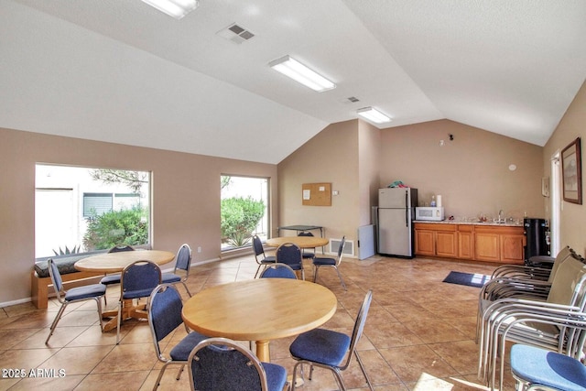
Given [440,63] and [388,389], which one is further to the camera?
[440,63]

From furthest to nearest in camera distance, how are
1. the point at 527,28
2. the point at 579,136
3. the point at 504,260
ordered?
the point at 504,260, the point at 579,136, the point at 527,28

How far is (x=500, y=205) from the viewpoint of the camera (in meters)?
5.96

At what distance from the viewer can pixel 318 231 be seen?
280 inches

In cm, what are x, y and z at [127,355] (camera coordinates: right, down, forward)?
(-150, 145, 257)

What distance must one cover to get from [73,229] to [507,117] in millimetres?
7138

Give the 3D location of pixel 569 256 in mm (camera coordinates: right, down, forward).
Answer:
(2248, 498, 2305)

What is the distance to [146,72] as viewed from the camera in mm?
3756

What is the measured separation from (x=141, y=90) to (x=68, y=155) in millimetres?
1586

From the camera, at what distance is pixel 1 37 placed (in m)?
2.75

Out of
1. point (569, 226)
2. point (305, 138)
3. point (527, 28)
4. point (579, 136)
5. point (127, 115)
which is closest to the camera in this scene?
point (527, 28)

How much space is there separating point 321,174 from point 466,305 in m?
4.26

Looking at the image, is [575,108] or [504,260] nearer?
[575,108]

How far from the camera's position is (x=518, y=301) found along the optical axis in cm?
190

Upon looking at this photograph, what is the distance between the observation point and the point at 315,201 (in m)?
7.18

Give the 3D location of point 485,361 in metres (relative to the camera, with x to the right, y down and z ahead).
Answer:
(1.32, 1.14, 1.95)

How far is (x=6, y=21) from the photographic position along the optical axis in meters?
2.65

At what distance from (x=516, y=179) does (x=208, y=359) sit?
6.78 metres

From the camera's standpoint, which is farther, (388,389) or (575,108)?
(575,108)

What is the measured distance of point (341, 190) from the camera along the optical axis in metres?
6.73

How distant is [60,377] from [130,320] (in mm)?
1111

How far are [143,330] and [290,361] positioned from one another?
1747 millimetres

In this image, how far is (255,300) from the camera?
6.35ft
